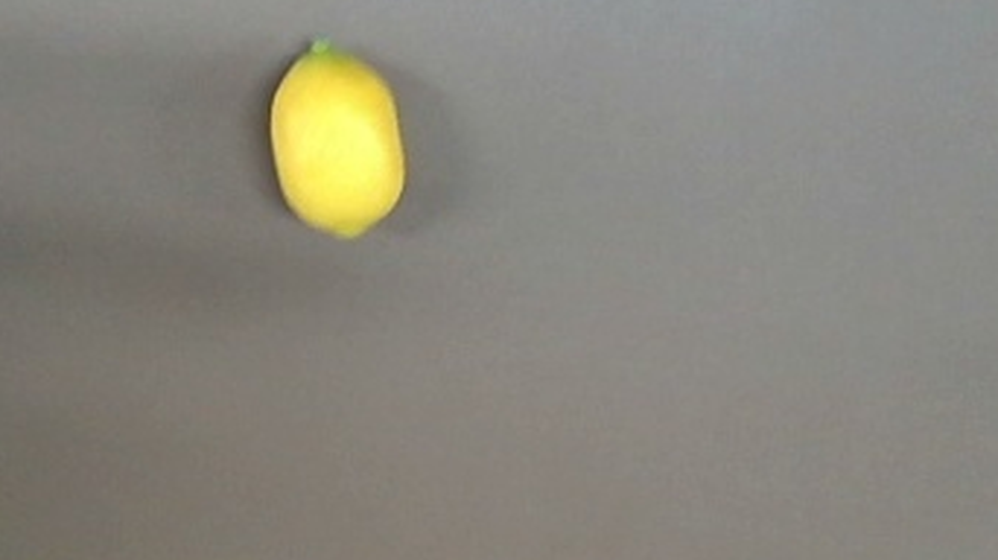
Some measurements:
Measure the width of the lemon from the image. (in cm) -> 5.9
What's the real length of the lemon, longest dimension, in cm? -> 9.3
For this image, determine the depth of the lemon. (in cm) -> 51.0
